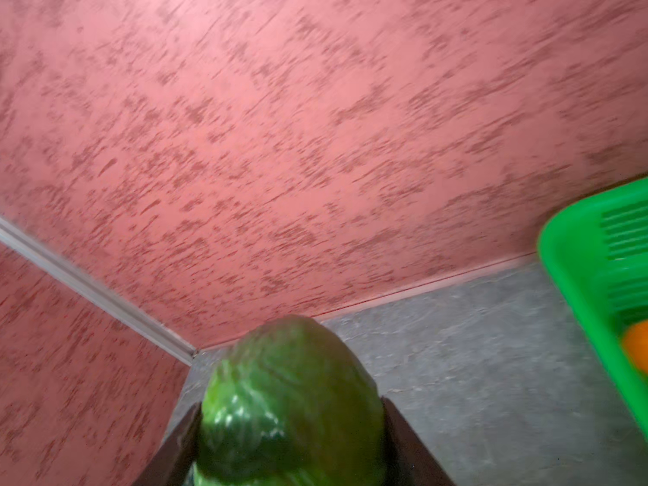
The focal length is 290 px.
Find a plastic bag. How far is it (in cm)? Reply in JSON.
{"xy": [291, 407], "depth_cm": 6.9}
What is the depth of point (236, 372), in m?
0.078
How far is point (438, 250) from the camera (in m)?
0.481
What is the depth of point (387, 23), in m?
0.297
